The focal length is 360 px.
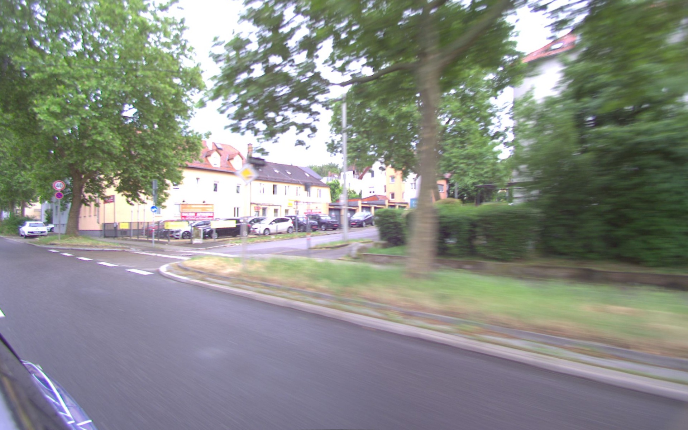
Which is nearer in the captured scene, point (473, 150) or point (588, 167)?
point (588, 167)

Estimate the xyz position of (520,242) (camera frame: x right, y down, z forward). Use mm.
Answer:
(5174, 782, 10177)

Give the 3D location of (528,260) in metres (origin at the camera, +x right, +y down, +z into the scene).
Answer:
(5.52, 1.31, 10.38)

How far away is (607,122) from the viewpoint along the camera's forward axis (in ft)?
36.5

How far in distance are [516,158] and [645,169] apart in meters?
3.19

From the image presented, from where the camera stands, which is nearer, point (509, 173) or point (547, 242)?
point (547, 242)

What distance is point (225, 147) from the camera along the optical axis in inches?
2012

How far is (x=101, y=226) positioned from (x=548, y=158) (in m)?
39.6

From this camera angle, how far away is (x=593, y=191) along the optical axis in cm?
955

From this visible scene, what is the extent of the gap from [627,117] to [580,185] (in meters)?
3.05

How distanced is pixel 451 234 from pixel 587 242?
13.2ft

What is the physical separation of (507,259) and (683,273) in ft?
12.2

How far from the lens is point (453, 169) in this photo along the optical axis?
2132 centimetres

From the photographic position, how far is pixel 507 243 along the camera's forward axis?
1039 centimetres

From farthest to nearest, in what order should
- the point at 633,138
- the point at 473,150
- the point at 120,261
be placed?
the point at 473,150 → the point at 120,261 → the point at 633,138

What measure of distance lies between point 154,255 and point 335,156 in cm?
1426

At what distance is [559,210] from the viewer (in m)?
9.86

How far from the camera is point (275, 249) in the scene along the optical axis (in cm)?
2076

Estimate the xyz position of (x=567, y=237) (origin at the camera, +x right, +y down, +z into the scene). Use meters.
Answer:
(6.35, 0.64, 9.93)

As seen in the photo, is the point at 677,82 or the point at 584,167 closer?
the point at 677,82

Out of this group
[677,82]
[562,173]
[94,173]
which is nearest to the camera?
[677,82]

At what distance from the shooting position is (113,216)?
36804mm

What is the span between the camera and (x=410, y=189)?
58.7m
